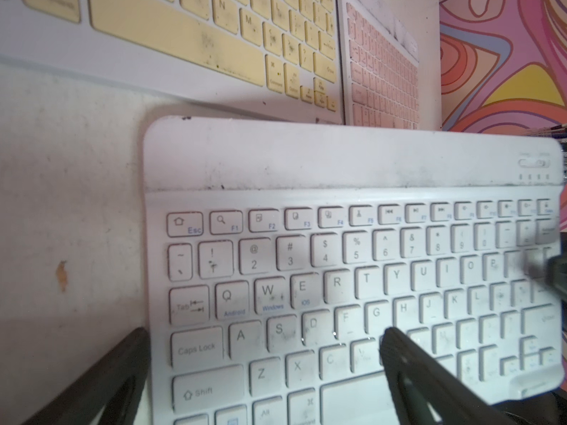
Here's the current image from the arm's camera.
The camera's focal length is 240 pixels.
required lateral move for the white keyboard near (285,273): right
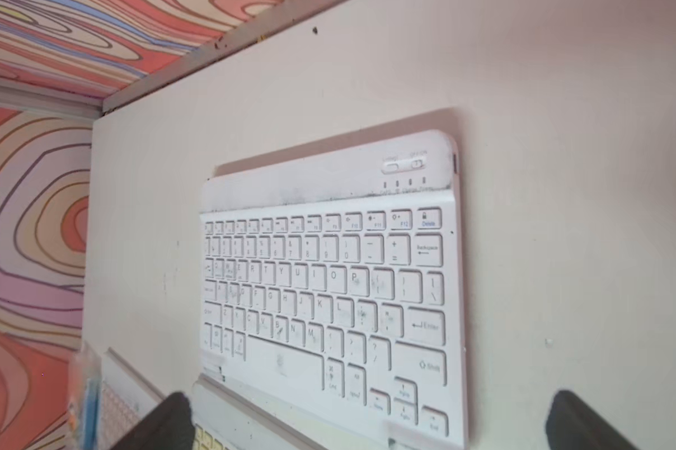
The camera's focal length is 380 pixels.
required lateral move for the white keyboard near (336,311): left
